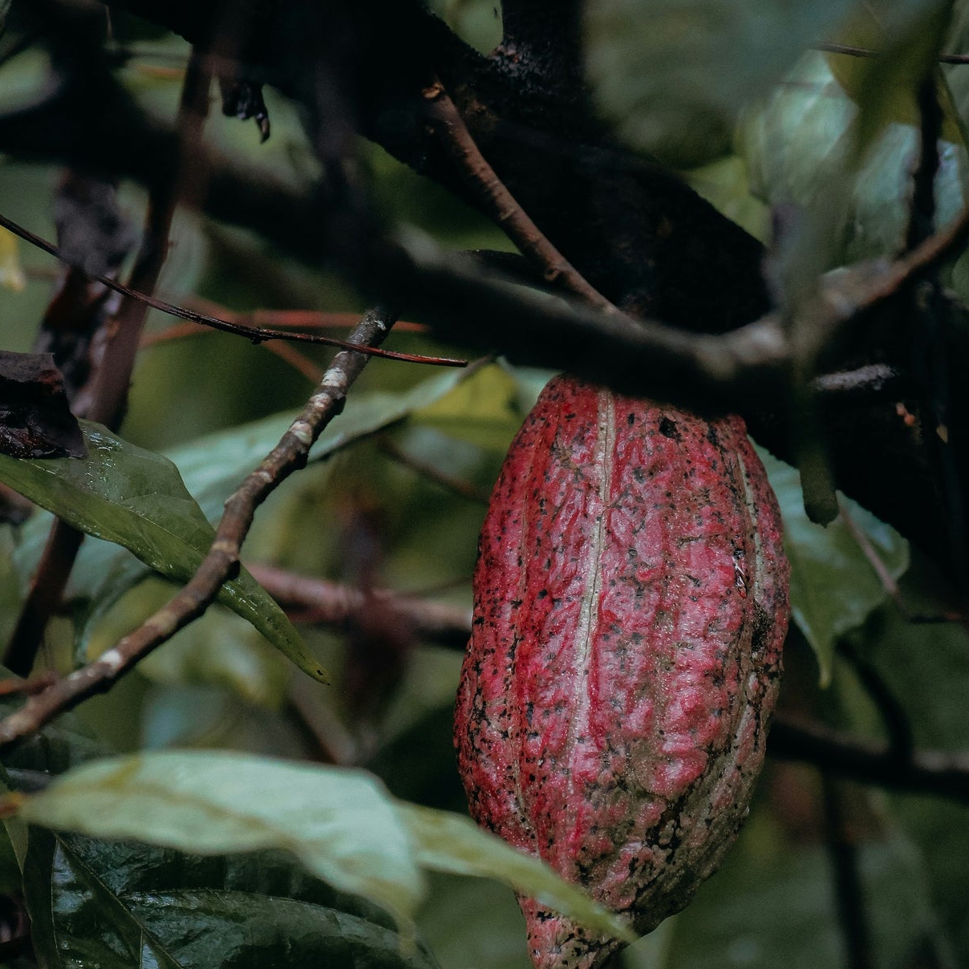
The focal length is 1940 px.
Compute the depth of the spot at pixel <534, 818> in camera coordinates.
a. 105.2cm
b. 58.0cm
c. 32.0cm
b.
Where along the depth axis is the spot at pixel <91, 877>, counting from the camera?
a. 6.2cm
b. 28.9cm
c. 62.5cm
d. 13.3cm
c.
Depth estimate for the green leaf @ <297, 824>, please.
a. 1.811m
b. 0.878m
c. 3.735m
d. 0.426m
d.
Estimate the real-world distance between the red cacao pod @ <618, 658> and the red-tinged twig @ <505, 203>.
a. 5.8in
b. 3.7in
a.
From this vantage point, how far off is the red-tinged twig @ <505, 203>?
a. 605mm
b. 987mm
a.
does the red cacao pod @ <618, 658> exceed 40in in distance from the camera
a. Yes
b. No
b.
